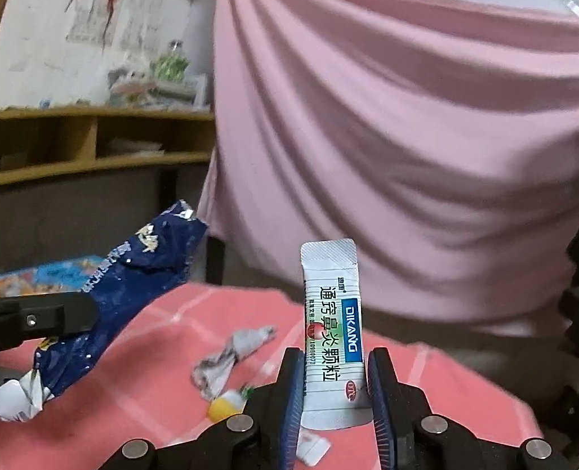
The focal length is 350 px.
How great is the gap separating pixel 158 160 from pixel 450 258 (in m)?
0.86

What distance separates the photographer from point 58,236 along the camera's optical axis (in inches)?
39.46

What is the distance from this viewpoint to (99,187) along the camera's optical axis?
44.25 inches

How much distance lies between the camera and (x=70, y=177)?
707 mm

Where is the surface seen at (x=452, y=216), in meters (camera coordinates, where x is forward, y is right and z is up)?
(0.847, 0.430, 0.055)

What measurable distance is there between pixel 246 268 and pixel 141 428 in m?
1.10

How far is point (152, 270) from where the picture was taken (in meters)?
0.16

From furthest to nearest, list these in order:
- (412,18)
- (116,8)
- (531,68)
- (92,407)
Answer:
(116,8) → (412,18) → (531,68) → (92,407)

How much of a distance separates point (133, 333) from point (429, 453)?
256 millimetres

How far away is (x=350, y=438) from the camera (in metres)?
0.19

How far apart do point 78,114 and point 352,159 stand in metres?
0.73

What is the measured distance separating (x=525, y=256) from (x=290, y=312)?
77.6cm

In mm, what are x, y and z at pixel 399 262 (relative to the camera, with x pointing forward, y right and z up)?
(923, 302, -74)

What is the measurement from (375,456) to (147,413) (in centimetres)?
14.3

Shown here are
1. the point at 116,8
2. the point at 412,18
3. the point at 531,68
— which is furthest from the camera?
the point at 116,8

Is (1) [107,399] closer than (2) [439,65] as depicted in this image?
Yes

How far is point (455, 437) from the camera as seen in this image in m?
0.06

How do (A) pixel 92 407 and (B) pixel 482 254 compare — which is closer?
(A) pixel 92 407

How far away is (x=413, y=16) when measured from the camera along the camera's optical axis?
31.64 inches

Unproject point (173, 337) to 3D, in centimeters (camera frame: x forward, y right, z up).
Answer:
(26.6, -9.8, -8.2)

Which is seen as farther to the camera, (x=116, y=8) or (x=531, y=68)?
(x=116, y=8)

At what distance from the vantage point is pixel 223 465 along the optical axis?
0.06 m

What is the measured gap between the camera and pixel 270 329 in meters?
0.27
